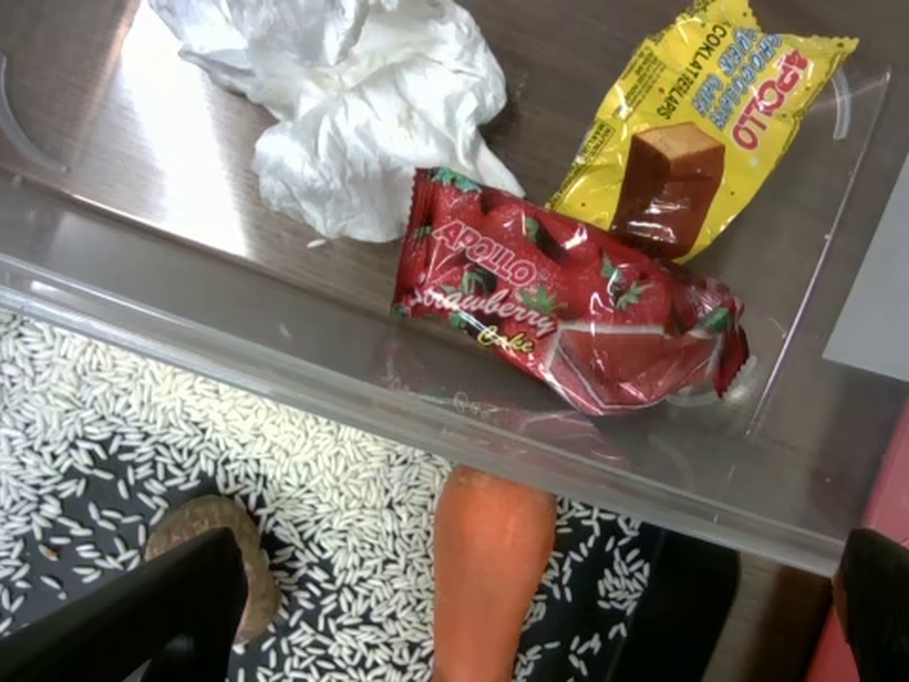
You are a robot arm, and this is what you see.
**So is the red wrapper seen at (610, 323) left of the fingers, or right of them?**
right

**how far left or right do the fingers have to go to be in line with the yellow wrapper seen at (720, 84)
Use mm.**
54 mm right

**After a 46 mm push forward along its pointing axis, is the end effector still shy of the red wrapper seen at (610, 323)?**
yep

**How far is the yellow wrapper seen at (720, 84) from the tool's pointing line, up or down, in the wrist camera image, in mm?**
61 mm up

**how far do the fingers have to go forward to get to the yellow wrapper seen at (720, 84)
Use mm.**
131 mm

